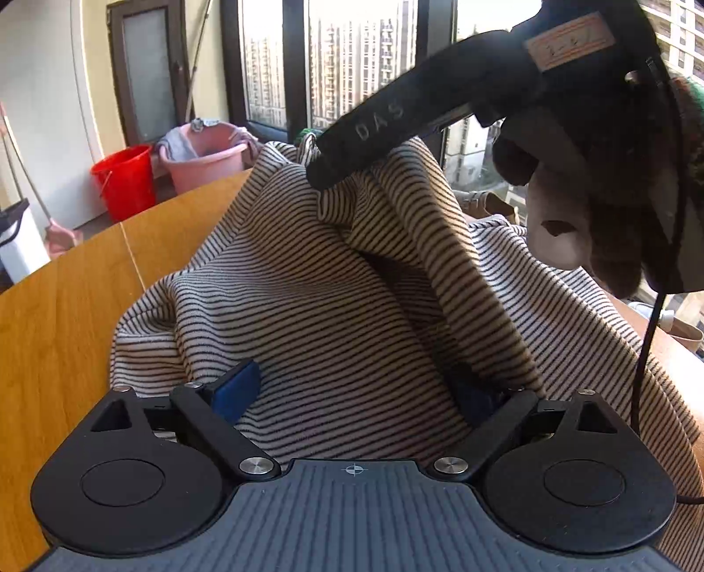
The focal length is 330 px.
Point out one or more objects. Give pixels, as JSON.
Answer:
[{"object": "wooden table", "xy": [66, 317]}]

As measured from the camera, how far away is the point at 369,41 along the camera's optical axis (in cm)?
85.6

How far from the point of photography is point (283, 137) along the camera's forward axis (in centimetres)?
139.5

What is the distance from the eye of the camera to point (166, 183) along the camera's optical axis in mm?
1478

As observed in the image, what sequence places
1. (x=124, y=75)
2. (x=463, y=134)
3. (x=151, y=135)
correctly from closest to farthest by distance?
(x=463, y=134) < (x=124, y=75) < (x=151, y=135)

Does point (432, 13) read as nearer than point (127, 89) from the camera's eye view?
Yes

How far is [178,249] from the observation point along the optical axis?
235 millimetres

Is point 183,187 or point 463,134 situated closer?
point 463,134

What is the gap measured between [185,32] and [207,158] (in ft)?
2.954

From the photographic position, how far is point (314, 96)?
118.2 centimetres

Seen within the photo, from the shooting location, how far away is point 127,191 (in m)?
1.202

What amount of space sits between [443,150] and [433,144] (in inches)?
1.36

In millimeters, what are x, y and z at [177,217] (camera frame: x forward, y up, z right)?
(277, 66, -167)

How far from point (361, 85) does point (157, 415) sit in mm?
1168

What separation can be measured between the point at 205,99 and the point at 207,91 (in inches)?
1.79

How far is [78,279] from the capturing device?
0.204 m

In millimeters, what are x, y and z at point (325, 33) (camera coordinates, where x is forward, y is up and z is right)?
(962, 950, -98)

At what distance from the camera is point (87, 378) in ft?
0.469
